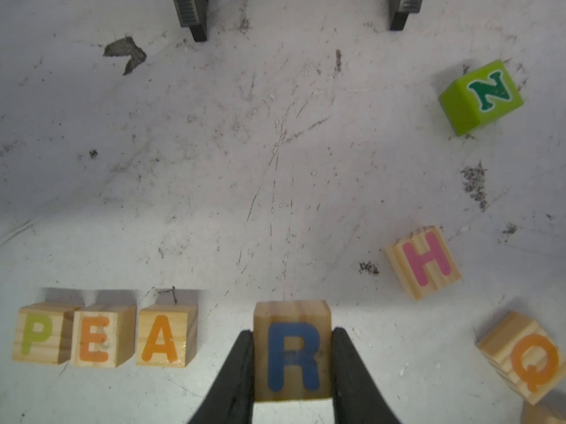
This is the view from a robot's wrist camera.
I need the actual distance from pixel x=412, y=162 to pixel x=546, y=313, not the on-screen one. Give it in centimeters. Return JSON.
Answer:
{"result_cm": 11.4}
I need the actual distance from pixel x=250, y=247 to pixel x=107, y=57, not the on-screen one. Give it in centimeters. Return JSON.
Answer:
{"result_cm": 17.0}
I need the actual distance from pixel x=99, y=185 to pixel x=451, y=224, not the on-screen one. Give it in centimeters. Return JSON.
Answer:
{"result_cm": 23.8}
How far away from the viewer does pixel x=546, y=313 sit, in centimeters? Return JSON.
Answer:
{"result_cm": 13.8}
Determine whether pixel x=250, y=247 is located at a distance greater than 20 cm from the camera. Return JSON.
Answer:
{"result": false}
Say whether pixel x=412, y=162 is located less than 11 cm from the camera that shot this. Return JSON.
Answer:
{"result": false}
